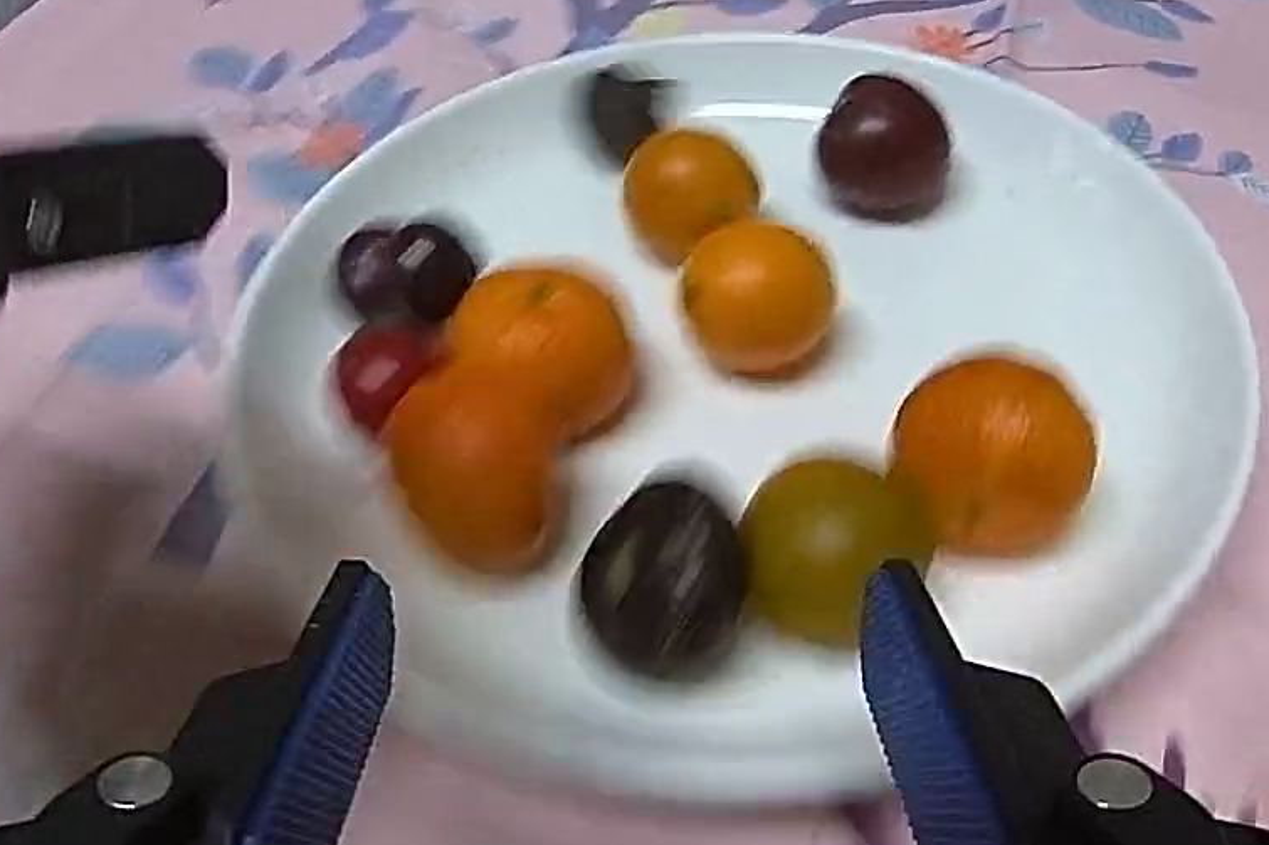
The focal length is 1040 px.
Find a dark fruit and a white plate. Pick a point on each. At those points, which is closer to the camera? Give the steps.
Dark fruit: pixel (666, 568), depth ≈ 18.3 cm
White plate: pixel (1058, 249), depth ≈ 27.4 cm
Depths: 18.3 < 27.4
Closer: dark fruit
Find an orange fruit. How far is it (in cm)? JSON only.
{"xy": [992, 439], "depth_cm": 18.9}
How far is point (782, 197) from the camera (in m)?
0.31
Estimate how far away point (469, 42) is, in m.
0.39
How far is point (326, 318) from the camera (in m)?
0.27
